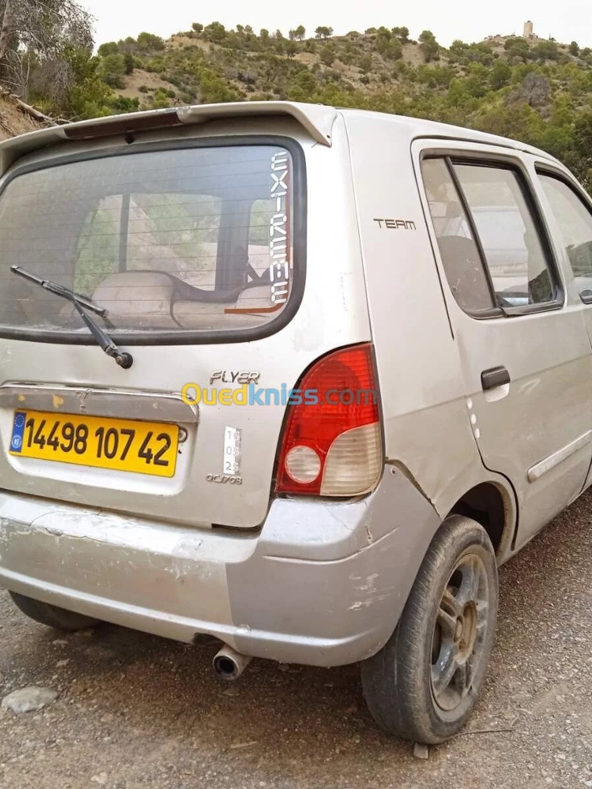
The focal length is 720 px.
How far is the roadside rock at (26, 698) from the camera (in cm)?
237.9
